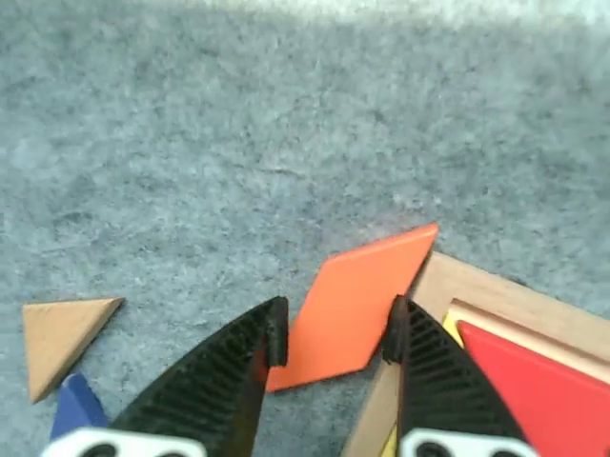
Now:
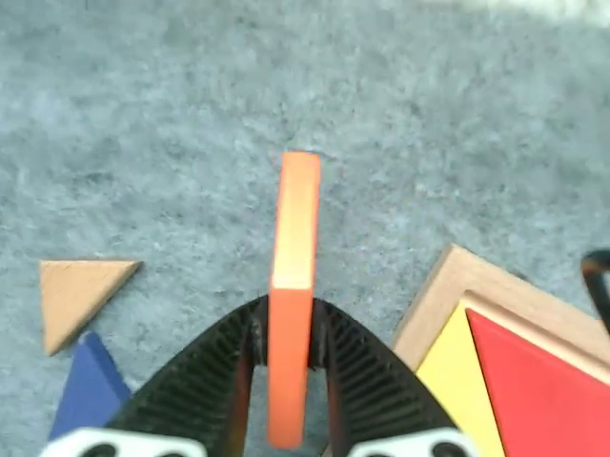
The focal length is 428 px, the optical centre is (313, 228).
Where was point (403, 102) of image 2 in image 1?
[367, 111]
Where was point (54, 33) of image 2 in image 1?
[33, 83]
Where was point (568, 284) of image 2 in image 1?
[574, 289]
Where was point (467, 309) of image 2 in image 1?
[459, 321]
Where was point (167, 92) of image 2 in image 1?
[138, 127]
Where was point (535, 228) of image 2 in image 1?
[528, 229]
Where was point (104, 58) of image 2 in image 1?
[78, 101]
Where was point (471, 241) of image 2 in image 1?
[459, 250]
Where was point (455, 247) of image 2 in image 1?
[436, 254]
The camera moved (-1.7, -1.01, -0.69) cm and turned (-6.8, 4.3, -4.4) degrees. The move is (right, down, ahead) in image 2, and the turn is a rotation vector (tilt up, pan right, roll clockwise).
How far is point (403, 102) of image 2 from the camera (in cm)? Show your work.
Same point in image 1: (367, 111)
Lens distortion: small
With the camera's turn undone = (367, 111) rotated by (6.8, -4.3, 4.4) degrees = (347, 59)
Parallax in x = 347 - 403 = -56 px
Pixels from centre = 347 - 313 = 34 px
Depth = (focal length * move right - pixels from centre * move ahead) / parallax = (428 * (-1.7) - 34 * (-0.69)) / (-56) = (-727.6 - (-23.46)) / (-56) = -704.14 / (-56) = 12.6 cm
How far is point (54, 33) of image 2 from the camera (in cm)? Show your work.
Same point in image 1: (33, 83)
Lens distortion: small
With the camera's turn undone = (33, 83) rotated by (6.8, -4.3, 4.4) degrees = (-17, -12)
Parallax in x = -17 - 54 = -71 px
Pixels from centre = -17 - 313 = -330 px
Depth = (focal length * move right - pixels from centre * move ahead) / parallax = (428 * (-1.7) - (-330) * (-0.69)) / (-71) = (-727.6 - 227.7) / (-71) = -955.3 / (-71) = 13.5 cm
